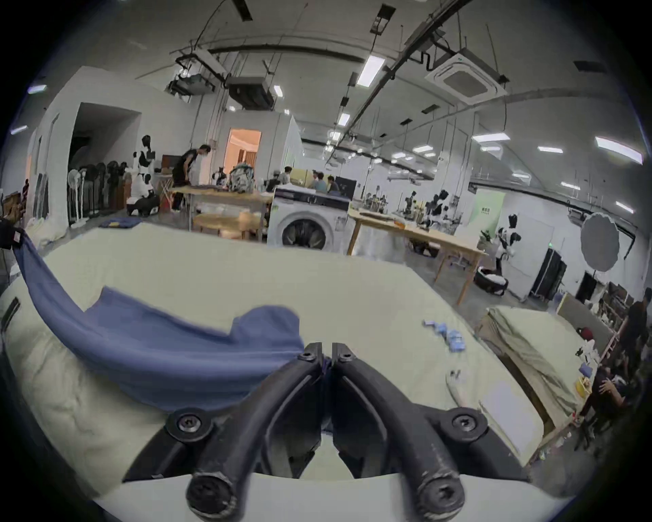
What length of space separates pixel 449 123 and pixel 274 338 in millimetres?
7886

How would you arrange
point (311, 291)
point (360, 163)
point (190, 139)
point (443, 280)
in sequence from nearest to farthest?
point (311, 291)
point (443, 280)
point (190, 139)
point (360, 163)

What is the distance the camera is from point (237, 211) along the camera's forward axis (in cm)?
190.0

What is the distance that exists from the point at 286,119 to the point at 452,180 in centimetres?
576.6

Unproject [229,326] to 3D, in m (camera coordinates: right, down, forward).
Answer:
(-0.237, 0.160, 0.416)

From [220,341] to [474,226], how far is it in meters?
5.533

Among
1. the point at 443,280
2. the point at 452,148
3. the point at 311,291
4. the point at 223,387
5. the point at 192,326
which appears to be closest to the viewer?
the point at 223,387

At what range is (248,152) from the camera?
5636 mm

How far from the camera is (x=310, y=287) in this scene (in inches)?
26.73

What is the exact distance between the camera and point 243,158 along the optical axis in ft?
18.670

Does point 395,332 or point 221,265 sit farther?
point 221,265

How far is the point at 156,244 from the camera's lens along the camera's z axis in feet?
2.187

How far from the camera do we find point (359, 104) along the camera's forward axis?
651.3 cm

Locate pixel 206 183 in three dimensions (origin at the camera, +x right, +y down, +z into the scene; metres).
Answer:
(-3.847, -2.510, 5.158)

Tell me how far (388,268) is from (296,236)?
789mm

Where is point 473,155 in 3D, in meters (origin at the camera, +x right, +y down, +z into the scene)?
(5.114, -3.679, 4.752)

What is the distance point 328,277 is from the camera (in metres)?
0.783

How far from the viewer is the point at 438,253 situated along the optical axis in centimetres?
390.9

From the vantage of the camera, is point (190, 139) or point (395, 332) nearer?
point (395, 332)

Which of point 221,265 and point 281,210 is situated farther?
point 281,210

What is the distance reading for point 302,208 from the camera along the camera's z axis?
1.395 m

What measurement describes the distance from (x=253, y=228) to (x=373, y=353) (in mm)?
1542

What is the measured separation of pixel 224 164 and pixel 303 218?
5.774 m
